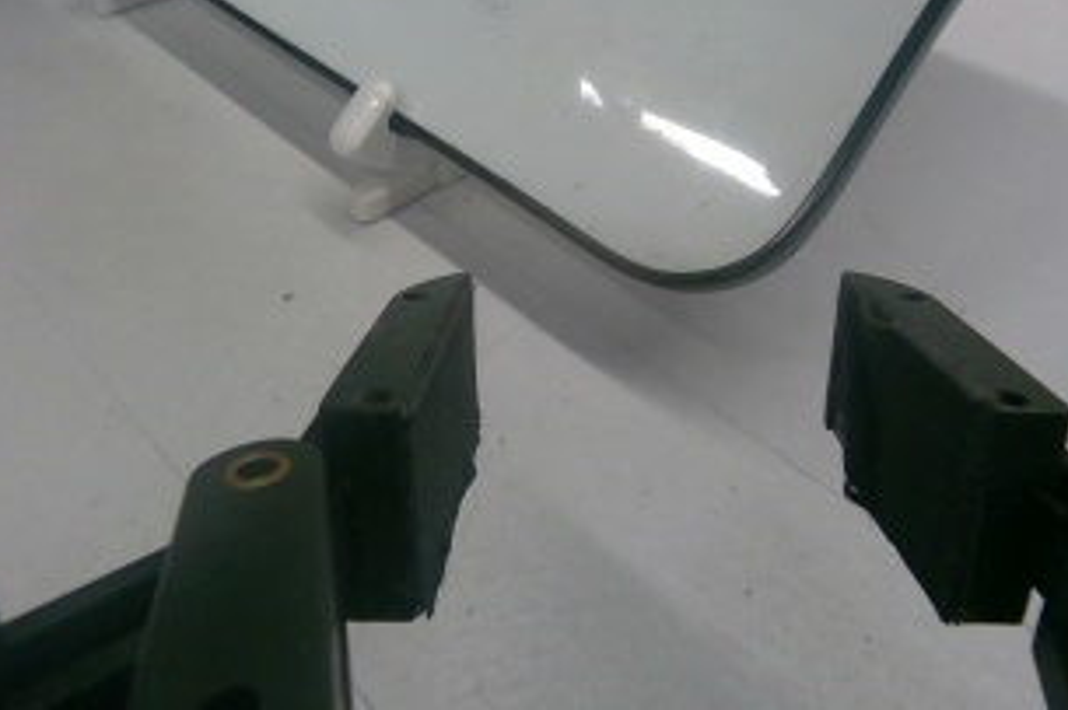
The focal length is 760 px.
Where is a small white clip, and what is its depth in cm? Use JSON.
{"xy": [404, 166], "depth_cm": 21.2}
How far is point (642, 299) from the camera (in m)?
0.201
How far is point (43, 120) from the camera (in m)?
0.245
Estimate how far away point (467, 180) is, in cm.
23.0
